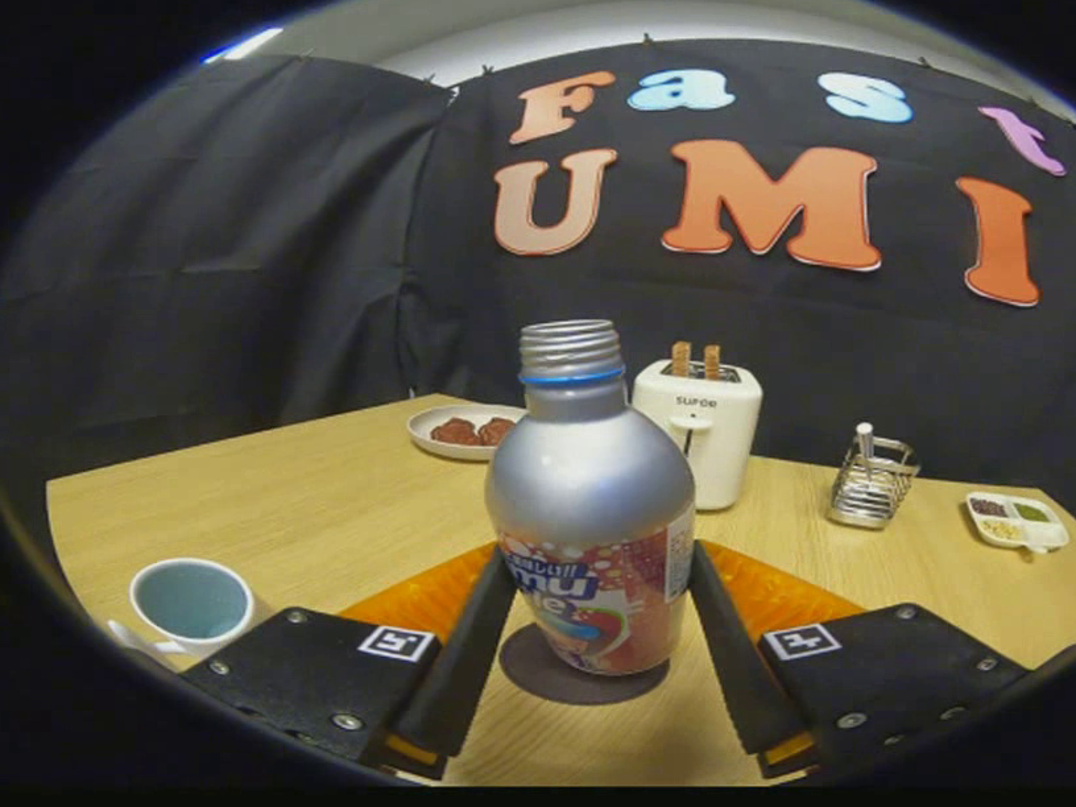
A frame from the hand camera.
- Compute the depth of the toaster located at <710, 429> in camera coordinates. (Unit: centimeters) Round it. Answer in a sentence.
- The toaster located at <710, 429> sits about 39 cm away.
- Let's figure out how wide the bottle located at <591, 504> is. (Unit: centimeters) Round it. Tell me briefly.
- Best guess: 6 cm.
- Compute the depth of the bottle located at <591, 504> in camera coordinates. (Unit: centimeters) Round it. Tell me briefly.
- Close to 10 cm.
